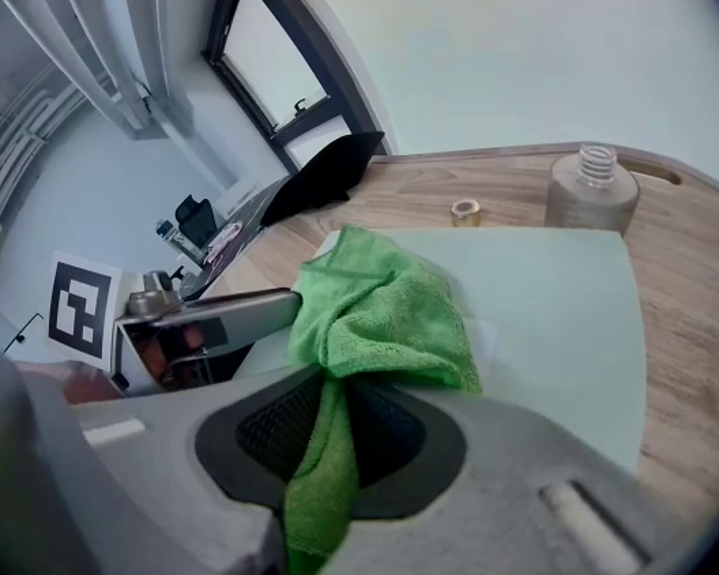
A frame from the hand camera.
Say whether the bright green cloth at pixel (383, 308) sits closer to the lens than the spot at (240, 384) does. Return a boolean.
False
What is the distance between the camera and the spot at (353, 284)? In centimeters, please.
13.3
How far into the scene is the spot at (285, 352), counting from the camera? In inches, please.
5.7
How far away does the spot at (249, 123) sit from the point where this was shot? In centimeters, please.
106.1
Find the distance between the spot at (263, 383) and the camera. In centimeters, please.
7.7
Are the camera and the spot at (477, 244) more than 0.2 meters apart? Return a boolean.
False
